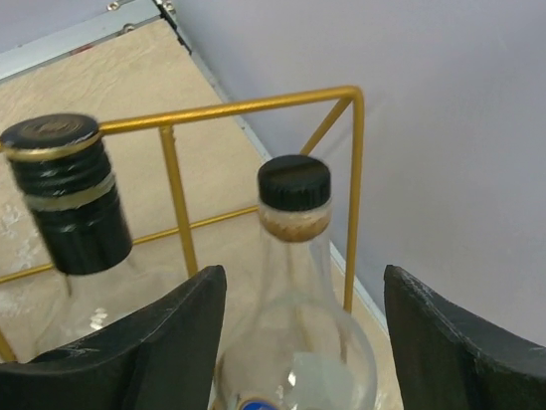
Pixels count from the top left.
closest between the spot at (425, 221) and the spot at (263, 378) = The spot at (263, 378).
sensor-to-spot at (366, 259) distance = 37.3 cm.
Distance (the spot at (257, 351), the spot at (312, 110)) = 20.2 cm.
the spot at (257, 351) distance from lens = 19.0 cm.
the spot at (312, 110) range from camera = 33.3 cm.
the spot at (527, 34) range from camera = 16.6 cm.
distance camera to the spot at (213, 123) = 39.7 cm.
